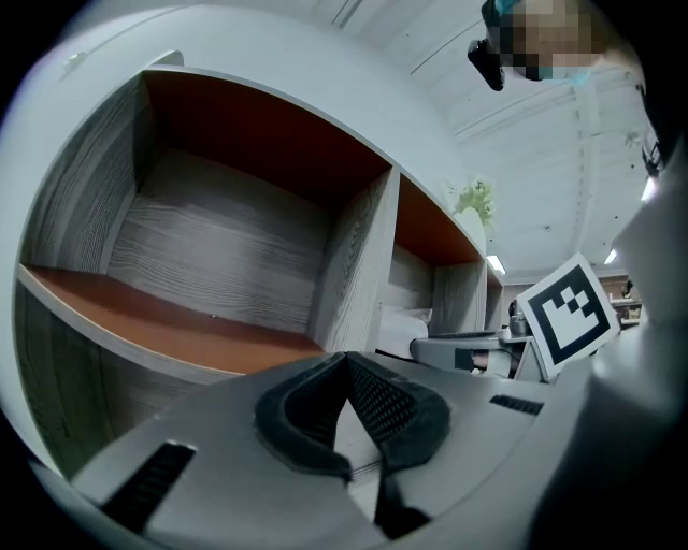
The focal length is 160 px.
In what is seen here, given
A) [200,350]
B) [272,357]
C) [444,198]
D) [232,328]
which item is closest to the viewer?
[200,350]

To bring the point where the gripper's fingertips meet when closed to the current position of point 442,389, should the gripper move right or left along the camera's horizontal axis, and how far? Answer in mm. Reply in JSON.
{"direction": "right", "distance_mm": 30}

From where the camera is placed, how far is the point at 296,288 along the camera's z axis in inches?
8.68

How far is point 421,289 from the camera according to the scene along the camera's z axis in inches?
14.50

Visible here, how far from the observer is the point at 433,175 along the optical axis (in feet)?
1.549

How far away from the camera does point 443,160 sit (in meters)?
0.556

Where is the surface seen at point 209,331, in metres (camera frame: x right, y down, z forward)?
(-0.117, 0.048, 0.112)

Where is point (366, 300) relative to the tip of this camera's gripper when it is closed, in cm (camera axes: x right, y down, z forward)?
(0.9, -3.3, 2.0)

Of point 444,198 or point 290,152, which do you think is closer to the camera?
point 290,152

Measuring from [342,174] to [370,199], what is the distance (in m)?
0.048

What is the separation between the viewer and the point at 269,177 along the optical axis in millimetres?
196

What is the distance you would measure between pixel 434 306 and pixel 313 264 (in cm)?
31.6

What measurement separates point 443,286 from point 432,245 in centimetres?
13.2

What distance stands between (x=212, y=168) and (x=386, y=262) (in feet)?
0.861

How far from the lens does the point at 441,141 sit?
0.601 metres

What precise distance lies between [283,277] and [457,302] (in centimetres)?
36.3

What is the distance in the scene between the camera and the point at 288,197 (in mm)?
223

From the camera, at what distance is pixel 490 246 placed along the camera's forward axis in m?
2.777

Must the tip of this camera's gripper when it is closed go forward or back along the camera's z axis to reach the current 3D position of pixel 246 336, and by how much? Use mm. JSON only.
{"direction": "forward", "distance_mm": 26}

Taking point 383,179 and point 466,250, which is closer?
point 383,179

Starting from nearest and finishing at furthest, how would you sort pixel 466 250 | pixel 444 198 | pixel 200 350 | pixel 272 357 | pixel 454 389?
pixel 454 389
pixel 200 350
pixel 272 357
pixel 466 250
pixel 444 198

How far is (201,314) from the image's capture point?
0.488ft

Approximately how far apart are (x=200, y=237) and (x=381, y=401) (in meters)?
0.244

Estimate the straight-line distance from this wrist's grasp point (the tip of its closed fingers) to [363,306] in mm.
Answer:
35

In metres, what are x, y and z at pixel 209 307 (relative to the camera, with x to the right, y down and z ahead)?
(-0.165, 0.039, 0.161)

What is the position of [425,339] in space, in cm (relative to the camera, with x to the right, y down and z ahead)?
(8.9, 7.1, 16.2)

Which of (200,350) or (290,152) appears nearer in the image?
(200,350)
